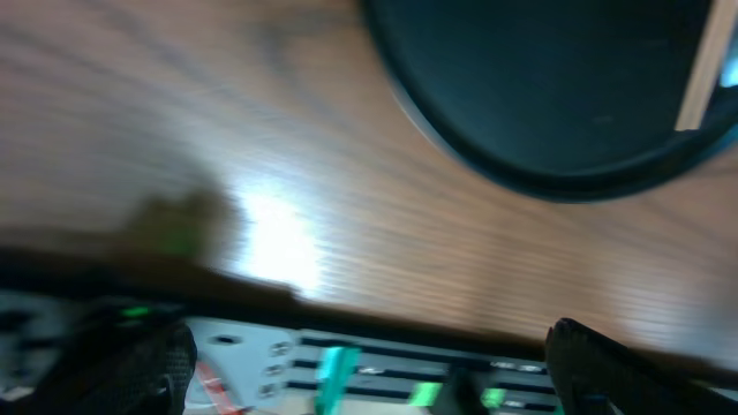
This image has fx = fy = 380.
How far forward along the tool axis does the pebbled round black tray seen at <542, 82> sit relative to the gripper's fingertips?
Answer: 187 millimeters
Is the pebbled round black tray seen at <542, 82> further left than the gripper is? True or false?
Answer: false
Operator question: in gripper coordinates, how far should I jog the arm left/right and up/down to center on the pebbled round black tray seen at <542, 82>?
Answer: 113 millimeters right, 38 millimeters up
